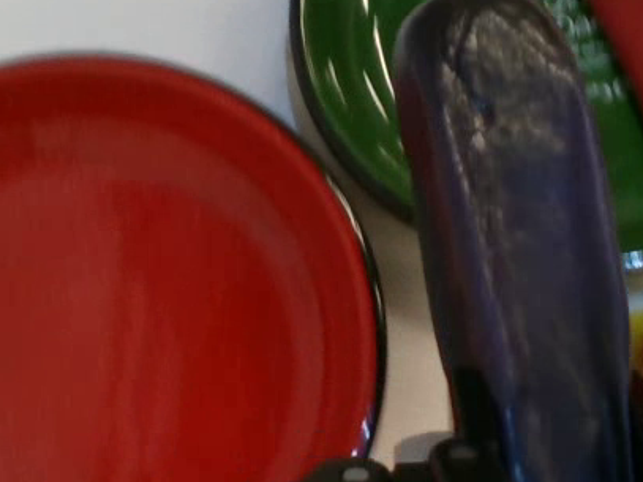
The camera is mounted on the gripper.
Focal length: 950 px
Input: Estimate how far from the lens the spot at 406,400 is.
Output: approx. 34.4 centimetres
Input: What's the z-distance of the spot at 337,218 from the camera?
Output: approx. 33.9 centimetres
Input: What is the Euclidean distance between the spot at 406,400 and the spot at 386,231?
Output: approx. 6.6 centimetres
